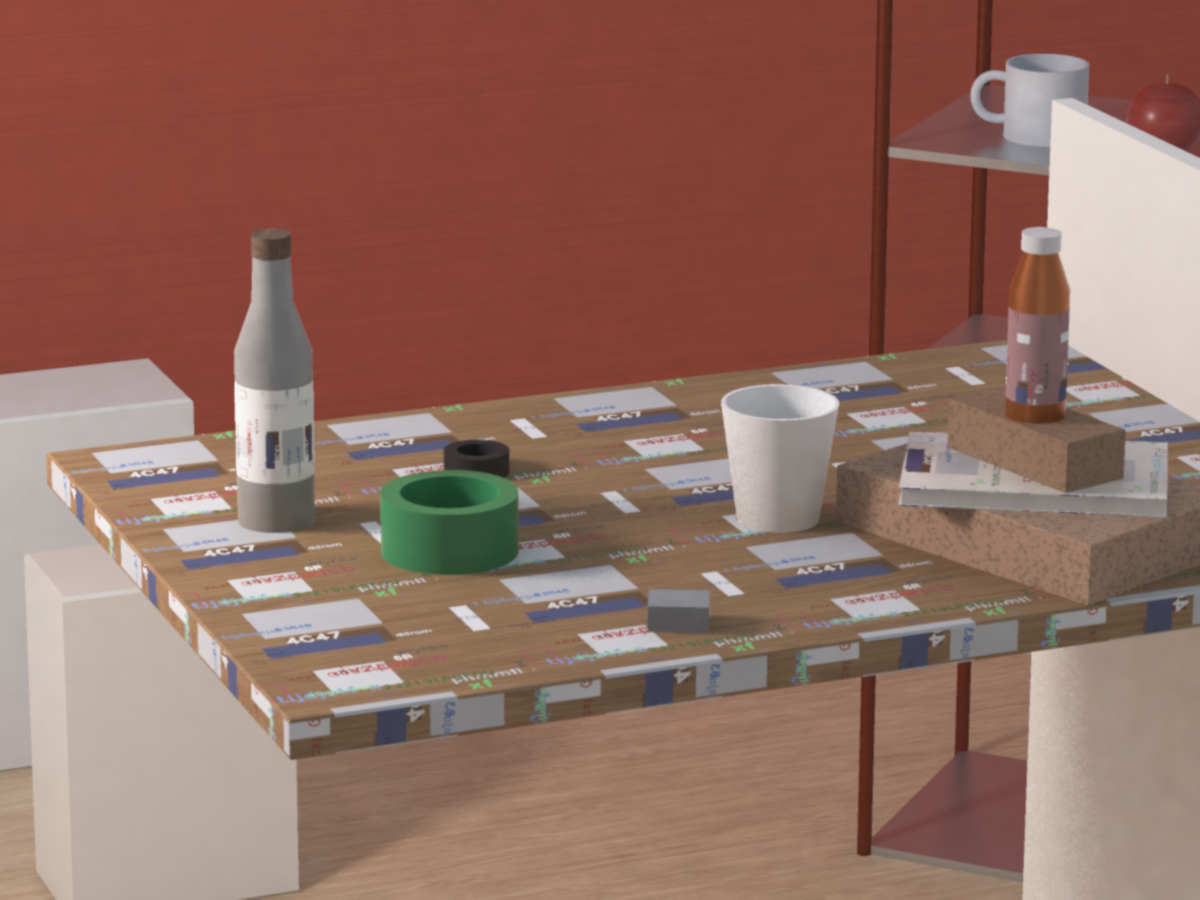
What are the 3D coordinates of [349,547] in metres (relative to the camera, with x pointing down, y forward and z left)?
(0.075, 3.372, 0.192)

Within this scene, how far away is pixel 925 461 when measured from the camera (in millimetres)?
3377

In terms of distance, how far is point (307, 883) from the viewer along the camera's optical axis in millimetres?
4872

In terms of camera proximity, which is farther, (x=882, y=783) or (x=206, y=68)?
(x=206, y=68)

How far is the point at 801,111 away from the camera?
5934mm

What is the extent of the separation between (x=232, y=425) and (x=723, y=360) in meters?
0.693

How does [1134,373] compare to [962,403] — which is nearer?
[962,403]

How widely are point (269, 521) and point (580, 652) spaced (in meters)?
0.351

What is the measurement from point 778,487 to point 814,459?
0.035 meters

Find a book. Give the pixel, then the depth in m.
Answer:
(1010, 491), 3.311 m

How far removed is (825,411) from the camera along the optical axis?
11.255 feet

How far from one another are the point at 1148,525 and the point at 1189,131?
1420mm

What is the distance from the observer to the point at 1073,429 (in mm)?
3326

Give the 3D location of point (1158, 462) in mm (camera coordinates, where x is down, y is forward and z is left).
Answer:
(10, 3377, -428)

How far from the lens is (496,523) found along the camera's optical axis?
3.317m

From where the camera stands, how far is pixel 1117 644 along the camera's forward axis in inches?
152.04

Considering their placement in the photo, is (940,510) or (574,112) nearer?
(940,510)

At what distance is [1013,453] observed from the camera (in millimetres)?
3347
